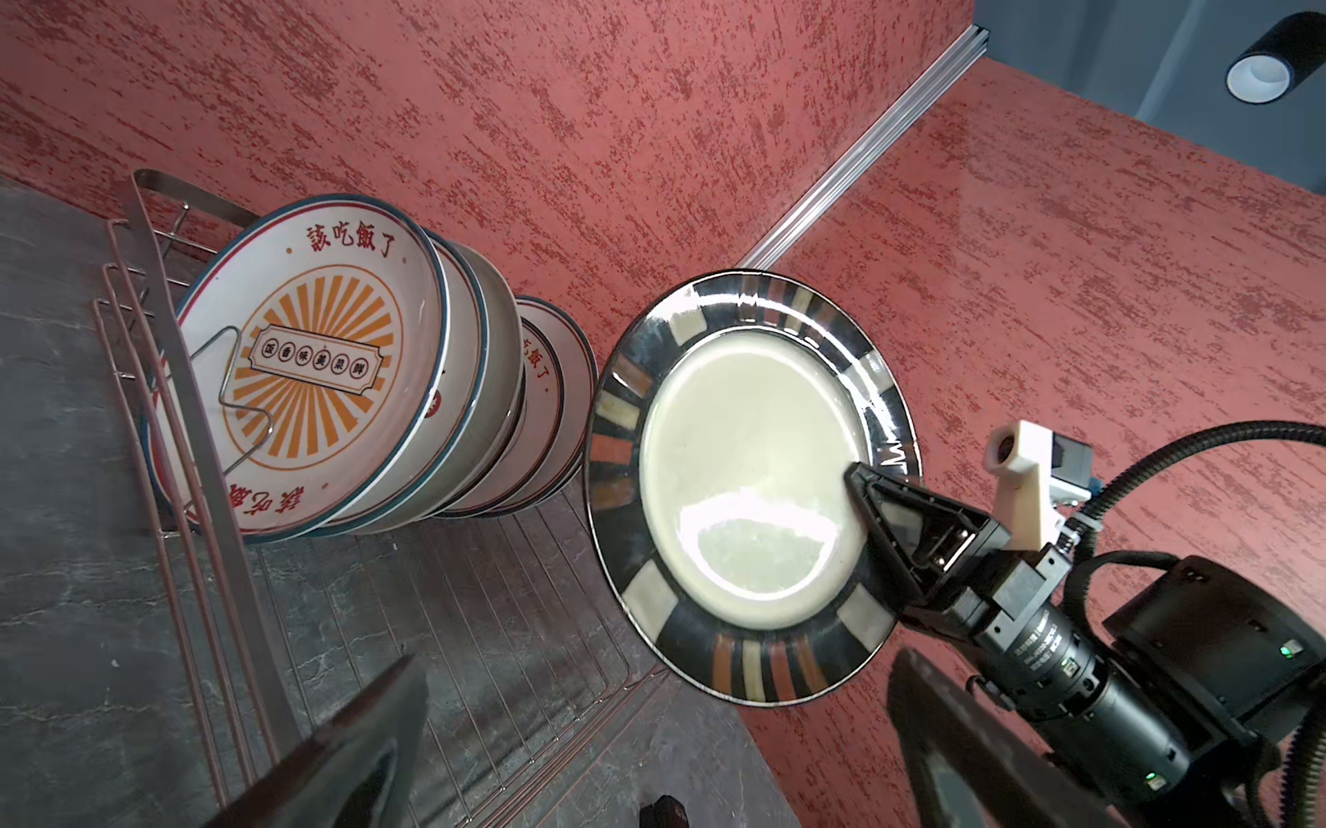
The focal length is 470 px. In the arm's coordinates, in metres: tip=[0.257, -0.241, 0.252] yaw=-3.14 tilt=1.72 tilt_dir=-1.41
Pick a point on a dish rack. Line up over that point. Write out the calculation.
Dish rack: pixel (485, 596)
Spot straight below the gripper: below the image
Error right in the image ≈ 0.030 m
Error up in the image ≈ 0.290 m
Image right, in the arm's axes = (cos(yaw), sin(yaw)) = (cos(-3.14), sin(-3.14)) = (-1.000, -0.002)
Image up, in the arm's axes = (-sin(yaw), cos(yaw)) = (0.002, -1.000)
Move = error right × image right + error up × image up = 0.030 × (-1.000, -0.002) + 0.290 × (0.002, -1.000) = (-0.029, -0.290) m
Goal = tip + move = (0.257, -0.241) + (-0.029, -0.290) = (0.228, -0.531) m
Length of the move = √((-0.029)² + (-0.290)²) = 0.291 m
Lined up before the move (within 0.02 m)? 0.291 ≥ 0.02, so no
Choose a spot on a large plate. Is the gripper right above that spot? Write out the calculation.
Large plate: pixel (748, 392)
Spot straight below the gripper: below the image
Error right in the image ≈ 0.030 m
Error up in the image ≈ 0.196 m
Image right, in the arm's axes = (cos(yaw), sin(yaw)) = (cos(-3.14), sin(-3.14)) = (-1.000, -0.002)
Image up, in the arm's axes = (-sin(yaw), cos(yaw)) = (0.002, -1.000)
Move = error right × image right + error up × image up = 0.030 × (-1.000, -0.002) + 0.196 × (0.002, -1.000) = (-0.030, -0.196) m
Goal = tip + move = (0.257, -0.241) + (-0.030, -0.196) = (0.227, -0.437) m
Length of the move = √((-0.030)² + (-0.196)²) = 0.198 m
Lined up (within 0.02 m)? 0.198 ≥ 0.02, so no
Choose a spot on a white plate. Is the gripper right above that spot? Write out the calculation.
White plate: pixel (324, 286)
Spot straight below the gripper: below the image
Error right in the image ≈ -0.196 m
Error up in the image ≈ 0.232 m
Image right, in the arm's axes = (cos(yaw), sin(yaw)) = (cos(-3.14), sin(-3.14)) = (-1.000, -0.002)
Image up, in the arm's axes = (-sin(yaw), cos(yaw)) = (0.002, -1.000)
Move = error right × image right + error up × image up = -0.196 × (-1.000, -0.002) + 0.232 × (0.002, -1.000) = (0.196, -0.232) m
Goal = tip + move = (0.257, -0.241) + (0.196, -0.232) = (0.453, -0.473) m
Length of the move = √(0.196² + (-0.232)²) = 0.304 m
Lined up (within 0.02 m)? 0.304 ≥ 0.02, so no
